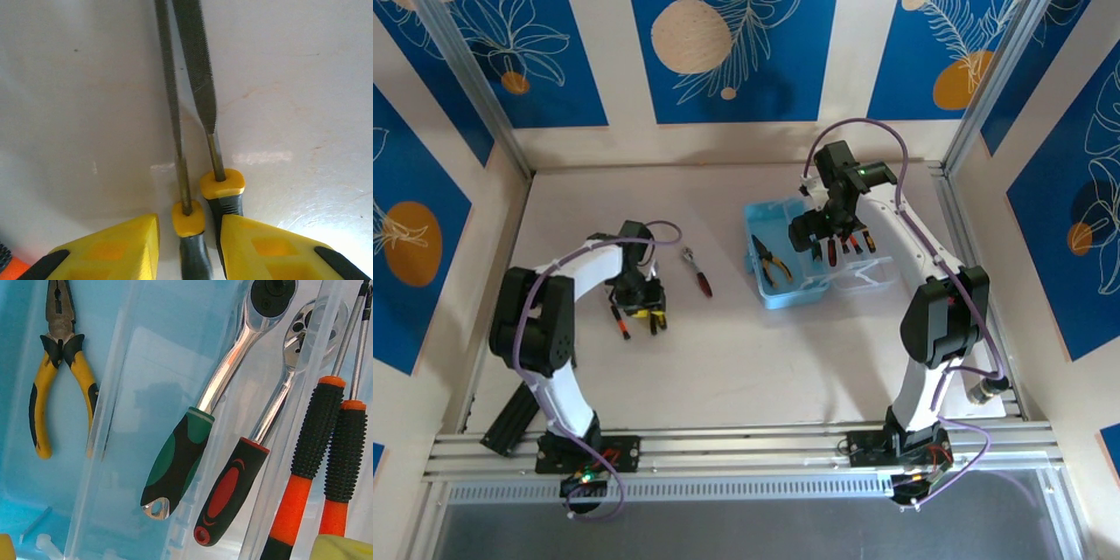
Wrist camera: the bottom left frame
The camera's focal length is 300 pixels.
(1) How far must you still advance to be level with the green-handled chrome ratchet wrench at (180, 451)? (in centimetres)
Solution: 7.2
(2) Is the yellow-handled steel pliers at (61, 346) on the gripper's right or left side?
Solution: left
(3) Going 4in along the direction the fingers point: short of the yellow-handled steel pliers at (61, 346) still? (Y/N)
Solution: Y
